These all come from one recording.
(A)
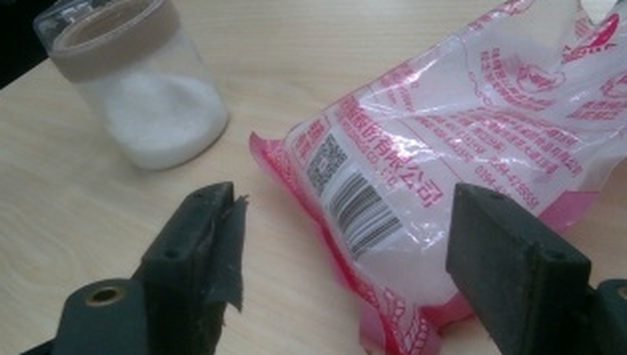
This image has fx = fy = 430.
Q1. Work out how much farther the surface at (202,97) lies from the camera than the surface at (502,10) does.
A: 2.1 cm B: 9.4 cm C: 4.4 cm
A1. B

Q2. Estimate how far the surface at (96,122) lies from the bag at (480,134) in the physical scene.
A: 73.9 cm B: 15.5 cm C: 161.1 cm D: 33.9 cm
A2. D

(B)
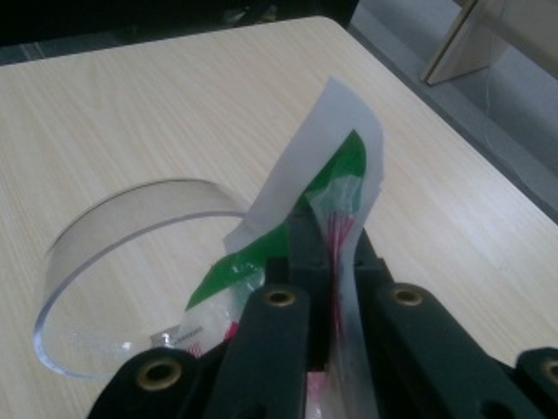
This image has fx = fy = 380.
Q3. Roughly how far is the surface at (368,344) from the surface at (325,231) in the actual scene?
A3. 3.0 cm

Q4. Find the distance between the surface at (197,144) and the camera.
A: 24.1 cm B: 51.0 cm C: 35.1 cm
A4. C

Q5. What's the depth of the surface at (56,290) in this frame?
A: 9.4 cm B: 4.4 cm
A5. A

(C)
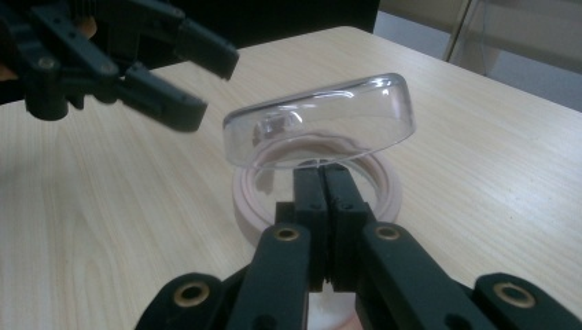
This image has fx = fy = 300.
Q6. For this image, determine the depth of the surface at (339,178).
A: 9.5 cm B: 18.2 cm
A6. A

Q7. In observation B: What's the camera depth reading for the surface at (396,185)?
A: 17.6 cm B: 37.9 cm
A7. B

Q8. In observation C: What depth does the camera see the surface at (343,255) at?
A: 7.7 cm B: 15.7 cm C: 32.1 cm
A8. A

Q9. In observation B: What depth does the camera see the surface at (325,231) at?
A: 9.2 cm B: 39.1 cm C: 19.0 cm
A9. A

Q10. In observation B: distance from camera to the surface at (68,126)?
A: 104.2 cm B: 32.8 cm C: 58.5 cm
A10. B

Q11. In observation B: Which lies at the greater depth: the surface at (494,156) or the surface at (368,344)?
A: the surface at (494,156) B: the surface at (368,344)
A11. A

